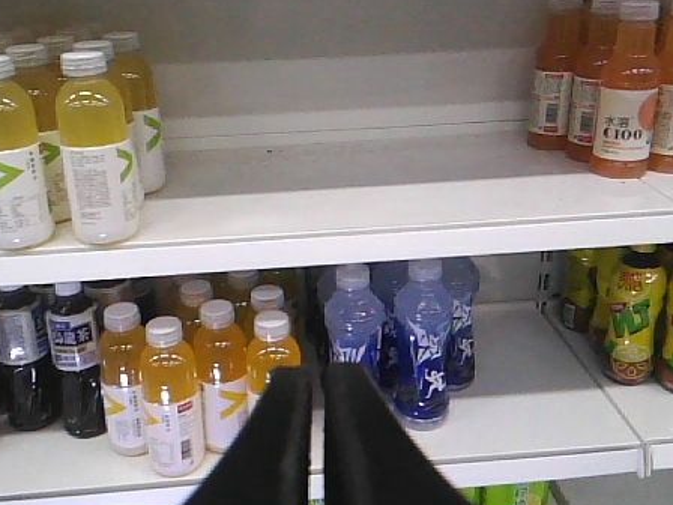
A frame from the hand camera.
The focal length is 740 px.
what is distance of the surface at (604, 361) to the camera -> Its depth is about 1.03 m.
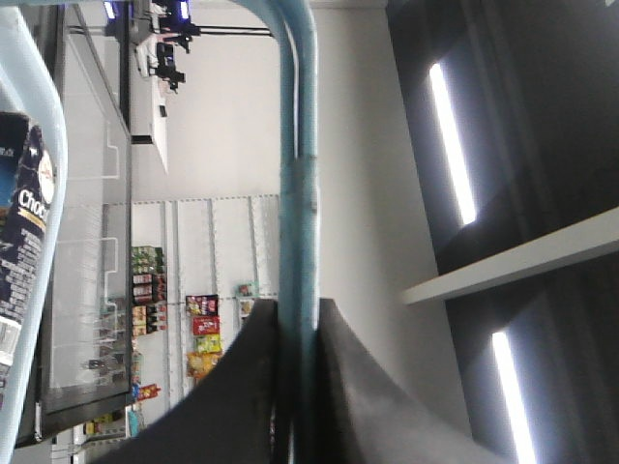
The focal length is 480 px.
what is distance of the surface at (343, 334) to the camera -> Its depth is about 0.10 m.
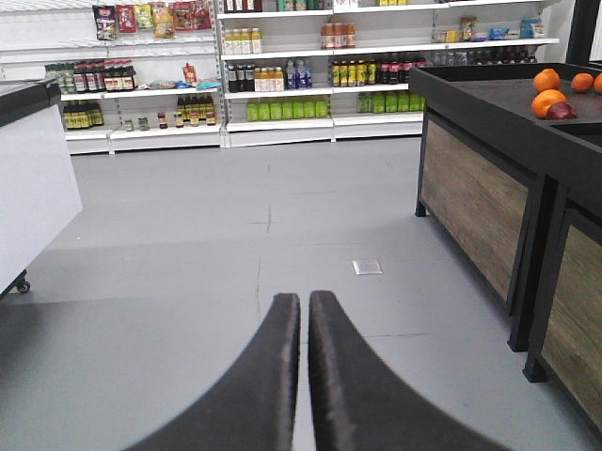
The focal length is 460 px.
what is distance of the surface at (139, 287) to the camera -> Its depth is about 1.95 m.
